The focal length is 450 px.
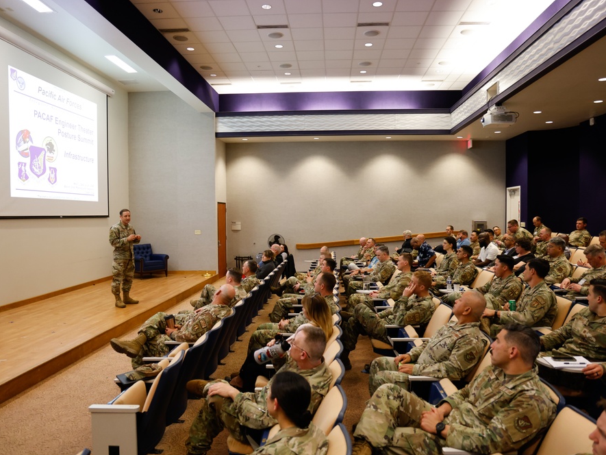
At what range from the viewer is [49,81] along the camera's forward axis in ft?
27.0

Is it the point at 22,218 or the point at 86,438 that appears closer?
the point at 86,438

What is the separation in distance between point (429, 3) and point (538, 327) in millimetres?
4846

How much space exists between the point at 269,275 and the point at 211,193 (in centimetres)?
512

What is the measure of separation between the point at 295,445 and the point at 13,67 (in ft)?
26.1

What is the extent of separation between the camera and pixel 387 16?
22.9ft

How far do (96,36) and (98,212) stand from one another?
3.76 metres

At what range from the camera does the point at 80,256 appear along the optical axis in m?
9.33

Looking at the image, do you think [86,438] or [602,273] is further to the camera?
[602,273]

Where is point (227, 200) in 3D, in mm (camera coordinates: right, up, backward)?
(-2149, 772, -12797)

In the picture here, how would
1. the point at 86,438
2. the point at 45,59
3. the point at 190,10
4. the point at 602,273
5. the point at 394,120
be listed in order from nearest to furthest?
the point at 86,438 → the point at 602,273 → the point at 190,10 → the point at 45,59 → the point at 394,120

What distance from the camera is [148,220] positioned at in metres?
11.5

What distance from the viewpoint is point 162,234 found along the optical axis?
11.5 meters

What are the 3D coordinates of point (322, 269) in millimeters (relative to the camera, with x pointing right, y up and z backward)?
(271, -574, -6092)

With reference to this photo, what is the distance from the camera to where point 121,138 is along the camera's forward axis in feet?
36.5

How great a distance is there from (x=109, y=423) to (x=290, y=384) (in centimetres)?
113

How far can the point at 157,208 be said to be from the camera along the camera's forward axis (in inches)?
454

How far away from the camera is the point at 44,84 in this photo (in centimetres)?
807

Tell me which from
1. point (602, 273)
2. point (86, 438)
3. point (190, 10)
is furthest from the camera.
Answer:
point (190, 10)

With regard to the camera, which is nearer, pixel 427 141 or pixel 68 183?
pixel 68 183

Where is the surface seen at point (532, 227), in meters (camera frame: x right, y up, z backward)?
(5.82, 0.01, -11.31)

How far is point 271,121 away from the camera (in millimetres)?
11625

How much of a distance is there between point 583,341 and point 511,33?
634 cm
